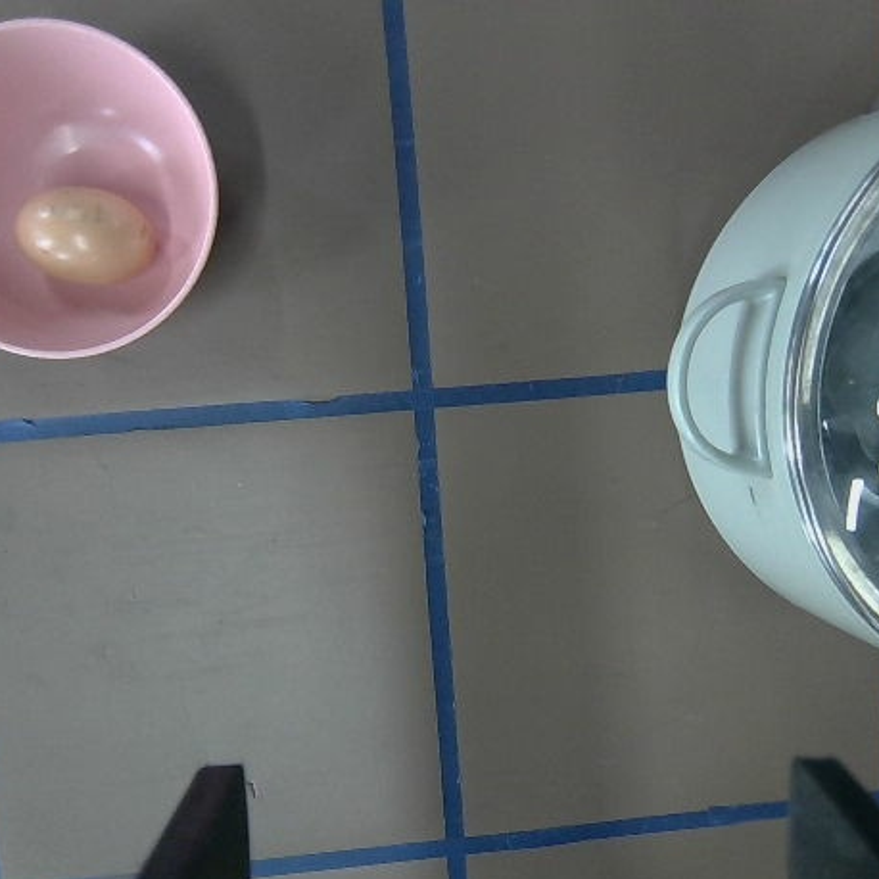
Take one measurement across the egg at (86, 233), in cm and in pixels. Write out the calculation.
Physical size ≈ 4.3 cm
Edge pixels: (74, 283), (97, 190)
Size in pixels = √((97 - 74)² + (283 - 190)²) = 96 px
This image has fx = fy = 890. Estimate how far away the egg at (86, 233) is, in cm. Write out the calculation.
Depth = focal length · physical size / size in pixels = 890 · 4.3 / 96 = 39.9 cm
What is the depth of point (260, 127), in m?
0.412
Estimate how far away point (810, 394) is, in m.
0.310
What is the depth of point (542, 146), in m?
0.423
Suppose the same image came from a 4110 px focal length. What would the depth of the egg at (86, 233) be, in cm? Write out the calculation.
Depth = focal length · physical size / size in pixels = 4110 · 4.3 / 96 = 184.1 cm
